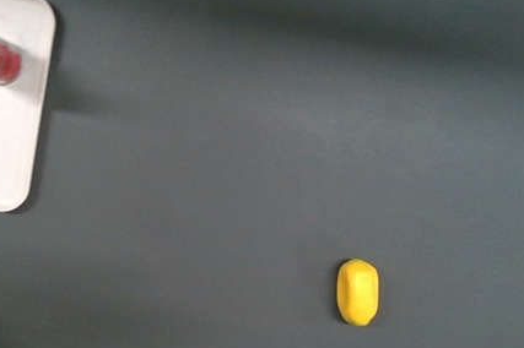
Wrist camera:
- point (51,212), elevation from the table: 0 mm
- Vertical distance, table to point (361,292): 46 mm
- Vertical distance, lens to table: 589 mm
